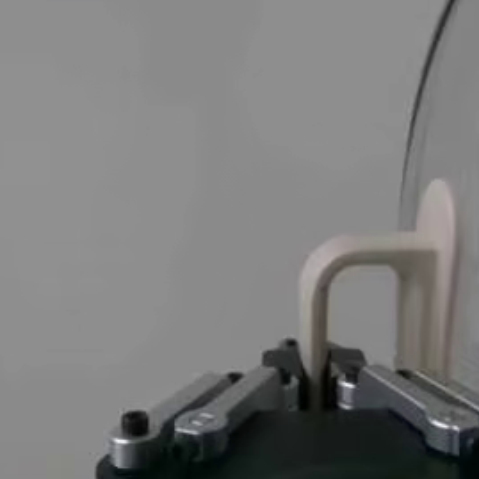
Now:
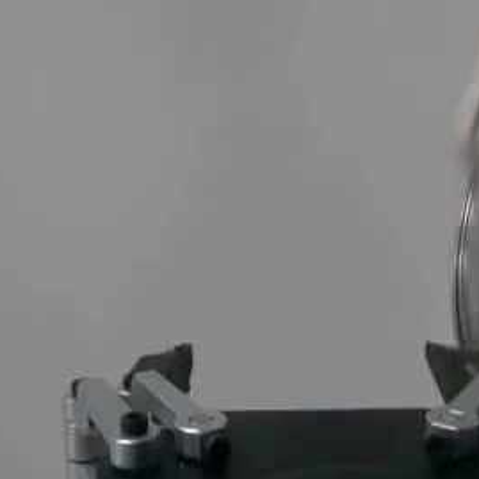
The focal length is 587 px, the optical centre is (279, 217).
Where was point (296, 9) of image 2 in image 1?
[258, 42]
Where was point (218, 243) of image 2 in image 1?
[239, 310]
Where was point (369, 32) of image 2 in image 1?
[343, 45]
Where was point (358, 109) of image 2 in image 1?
[353, 131]
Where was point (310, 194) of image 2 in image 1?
[325, 235]
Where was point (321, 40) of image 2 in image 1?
[293, 67]
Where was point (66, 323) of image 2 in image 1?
[105, 430]
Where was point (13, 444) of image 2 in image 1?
out of view
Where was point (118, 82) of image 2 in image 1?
[92, 169]
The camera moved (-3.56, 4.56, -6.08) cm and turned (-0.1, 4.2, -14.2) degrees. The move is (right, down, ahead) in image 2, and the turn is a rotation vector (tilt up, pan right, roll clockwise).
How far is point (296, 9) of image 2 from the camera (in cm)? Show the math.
Match in image 1: (258, 42)
Lens distortion: small
Without the rotation = (258, 42) rotated by (0.1, -4.2, 14.2) degrees = (259, 35)
Shift in x = 259 - 296 = -37 px
Pixels from centre = 259 - 279 = -20 px
Depth = (focal length × move right - pixels from centre × move ahead) / shift = (587 × (-3.56) - (-20) × (-6.08)) / (-37) = (-2089.72 - 121.6) / (-37) = -2211.32 / (-37) = 59.8 cm
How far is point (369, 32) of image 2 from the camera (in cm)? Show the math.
Match in image 1: (343, 45)
Lens distortion: small
Without the rotation = (343, 45) rotated by (0.1, -4.2, 14.2) degrees = (340, 61)
Shift in x = 340 - 369 = -29 px
Pixels from centre = 340 - 279 = 61 px
Depth = (focal length × move right - pixels from centre × move ahead) / shift = (587 × (-3.56) - 61 × (-6.08)) / (-29) = (-2089.72 - (-370.88)) / (-29) = -1718.84 / (-29) = 59.3 cm
